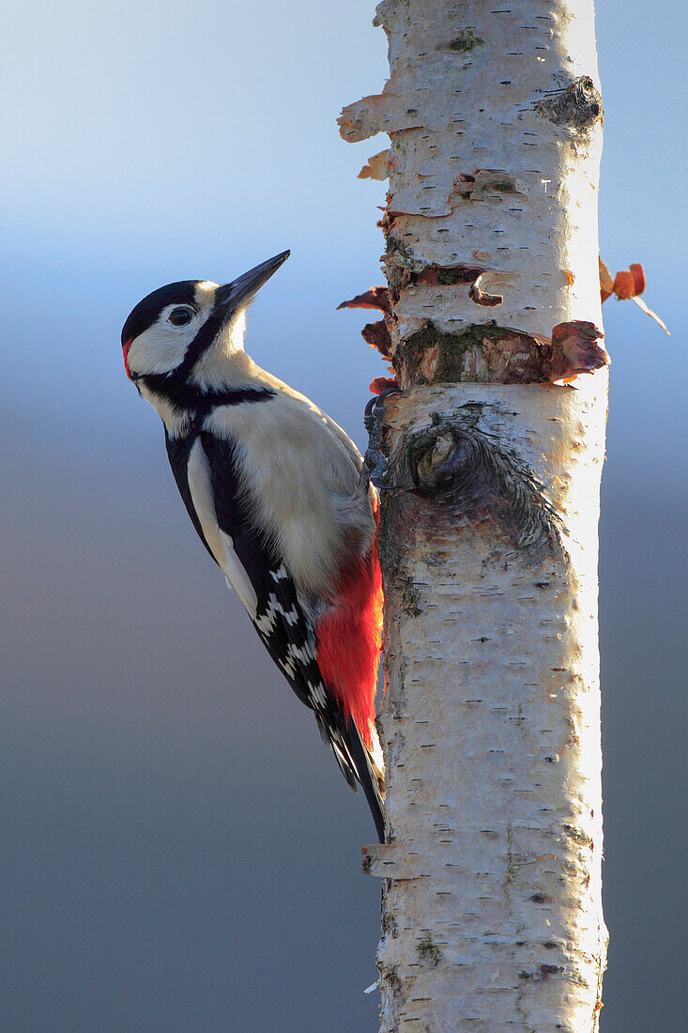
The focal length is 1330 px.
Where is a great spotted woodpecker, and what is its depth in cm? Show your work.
Pixel: (270, 503)
Edge pixels: (175, 285), (382, 838)
Apparent span = sqrt((382 - 175)^2 + (838 - 285)^2) = 590 px
Physical span ≈ 20.5 cm
Distance = focal length * physical span / apparent span = 1330 * 20.5 / 590 = 46.2 cm
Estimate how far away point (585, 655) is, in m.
0.321
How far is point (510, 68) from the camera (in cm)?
33.9
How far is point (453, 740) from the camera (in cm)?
31.6
